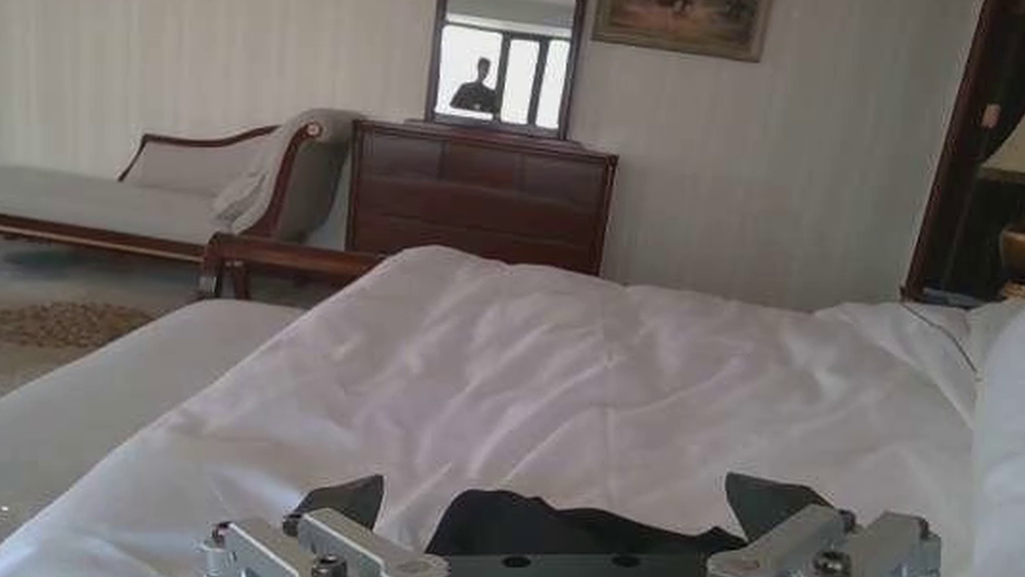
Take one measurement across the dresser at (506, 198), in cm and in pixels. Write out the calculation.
Actual size ~ 111.5 cm
Opposite edges: (351, 183), (608, 208)
Size in the image = sqrt((608 - 351)**2 + (208 - 183)**2) = 258 px
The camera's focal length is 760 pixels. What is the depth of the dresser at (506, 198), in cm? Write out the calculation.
Depth = focal length * actual size / size in the image = 760 * 111.5 / 258 = 328.4 cm
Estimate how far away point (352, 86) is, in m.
3.622
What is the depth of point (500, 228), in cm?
328.1
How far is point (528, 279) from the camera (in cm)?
163.9
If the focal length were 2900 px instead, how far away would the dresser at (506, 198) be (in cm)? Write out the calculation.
Depth = focal length * actual size / size in the image = 2900 * 111.5 / 258 = 1253.3 cm
